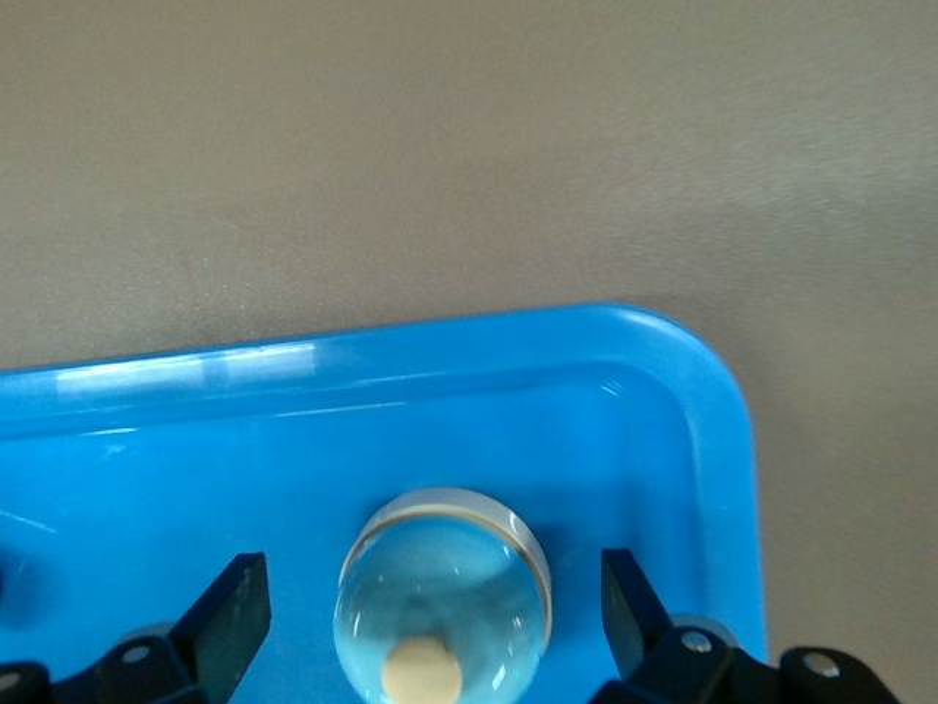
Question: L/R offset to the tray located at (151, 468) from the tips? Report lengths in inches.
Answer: left: 4

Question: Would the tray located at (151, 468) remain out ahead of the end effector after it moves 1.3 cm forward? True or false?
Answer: True

